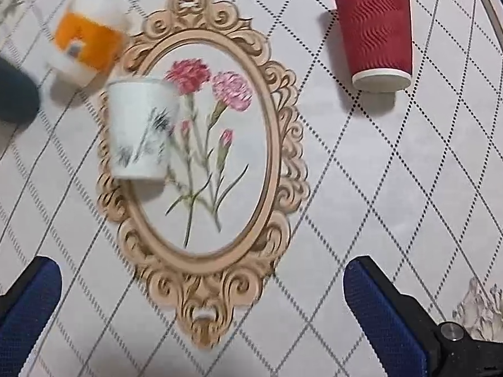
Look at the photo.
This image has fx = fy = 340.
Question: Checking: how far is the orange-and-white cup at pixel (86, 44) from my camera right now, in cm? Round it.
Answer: about 33 centimeters

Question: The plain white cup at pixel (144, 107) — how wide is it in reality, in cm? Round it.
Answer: about 6 centimeters

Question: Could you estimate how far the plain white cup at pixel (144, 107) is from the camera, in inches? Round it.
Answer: about 12 inches

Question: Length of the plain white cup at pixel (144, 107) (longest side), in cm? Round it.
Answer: about 9 centimeters

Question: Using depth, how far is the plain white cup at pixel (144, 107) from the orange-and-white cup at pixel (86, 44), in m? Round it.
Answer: about 0.11 meters

